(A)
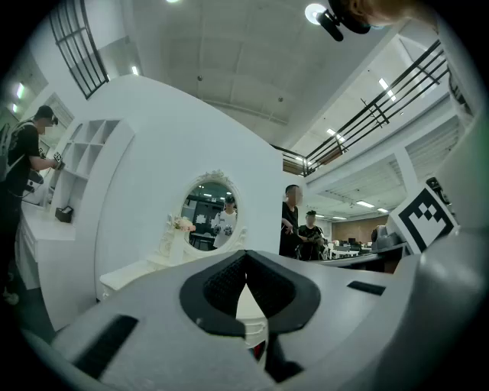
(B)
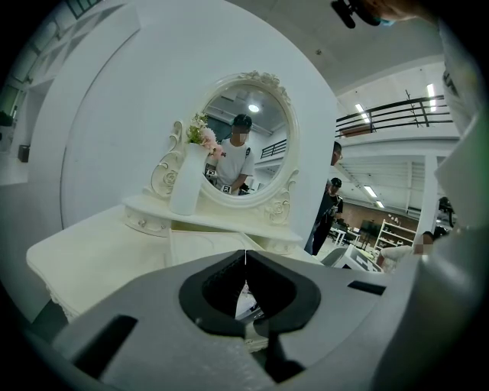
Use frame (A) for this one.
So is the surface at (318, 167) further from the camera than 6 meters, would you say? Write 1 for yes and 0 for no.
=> 0
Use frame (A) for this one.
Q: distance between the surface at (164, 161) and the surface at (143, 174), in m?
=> About 0.22 meters
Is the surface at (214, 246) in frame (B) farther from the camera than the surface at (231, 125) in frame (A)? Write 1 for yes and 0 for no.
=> 0
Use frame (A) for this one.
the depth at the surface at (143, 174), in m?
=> About 0.81 meters
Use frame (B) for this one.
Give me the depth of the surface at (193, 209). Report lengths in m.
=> About 0.38 meters
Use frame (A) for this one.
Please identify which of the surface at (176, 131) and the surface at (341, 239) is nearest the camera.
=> The surface at (176, 131)
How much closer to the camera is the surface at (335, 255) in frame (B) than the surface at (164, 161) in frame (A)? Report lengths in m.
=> 0.22 meters
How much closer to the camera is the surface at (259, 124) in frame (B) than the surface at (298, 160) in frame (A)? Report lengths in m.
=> 3.15 meters
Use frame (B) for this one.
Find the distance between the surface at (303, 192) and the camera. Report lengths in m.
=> About 0.64 meters
